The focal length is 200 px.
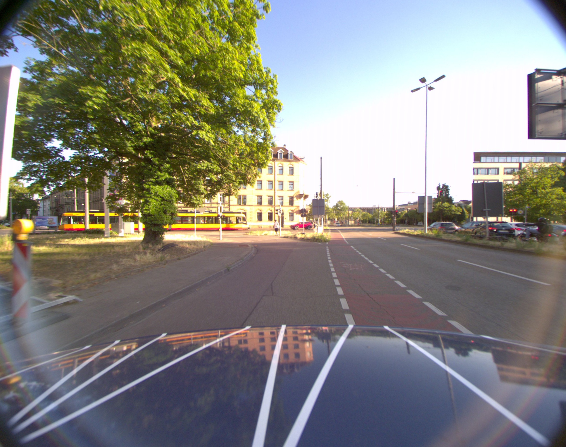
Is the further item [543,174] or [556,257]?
[543,174]

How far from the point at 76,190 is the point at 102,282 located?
438 inches

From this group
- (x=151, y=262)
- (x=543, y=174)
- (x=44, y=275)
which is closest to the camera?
(x=44, y=275)

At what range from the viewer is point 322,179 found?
2746cm

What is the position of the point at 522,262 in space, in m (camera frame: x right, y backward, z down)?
(8.96, -7.48, 1.39)

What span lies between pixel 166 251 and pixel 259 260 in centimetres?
402

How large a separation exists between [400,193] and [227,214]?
27727 mm

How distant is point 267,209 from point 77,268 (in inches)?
1506

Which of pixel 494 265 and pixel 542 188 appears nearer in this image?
pixel 494 265

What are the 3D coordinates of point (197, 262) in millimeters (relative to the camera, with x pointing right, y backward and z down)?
(-3491, -7966, 1458)

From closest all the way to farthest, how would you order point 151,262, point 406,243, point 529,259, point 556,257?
1. point 151,262
2. point 556,257
3. point 529,259
4. point 406,243

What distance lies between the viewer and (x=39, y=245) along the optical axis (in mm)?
11522

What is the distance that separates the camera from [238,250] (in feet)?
37.7

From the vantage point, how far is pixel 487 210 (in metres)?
11.3

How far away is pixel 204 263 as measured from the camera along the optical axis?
7843 millimetres

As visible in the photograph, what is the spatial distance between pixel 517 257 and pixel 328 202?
5070 cm

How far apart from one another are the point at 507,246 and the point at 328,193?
49.5 metres

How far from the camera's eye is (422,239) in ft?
55.5

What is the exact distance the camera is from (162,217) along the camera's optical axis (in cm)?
873

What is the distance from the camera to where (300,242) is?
17.0 meters

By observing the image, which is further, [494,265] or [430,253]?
[430,253]

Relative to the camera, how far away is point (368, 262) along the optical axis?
8290mm

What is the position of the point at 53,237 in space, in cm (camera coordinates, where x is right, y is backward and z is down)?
(-1769, -1526, 93)
